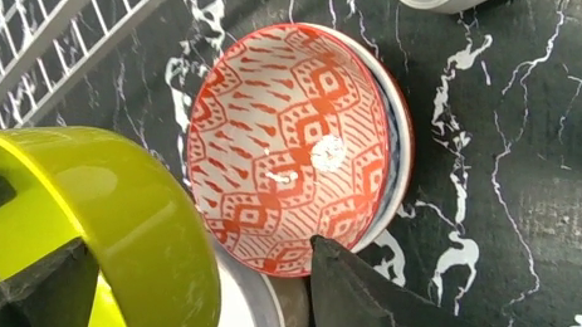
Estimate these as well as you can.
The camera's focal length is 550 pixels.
### Where should a robot be, left or right of the white bowl near 395,188, to pull it away from the side edge of the picture it's nearest?
Left

### With the least rotation, the arm should get the white bowl near 395,188 off the edge of the image. Should the camera yaw right or left?
Left

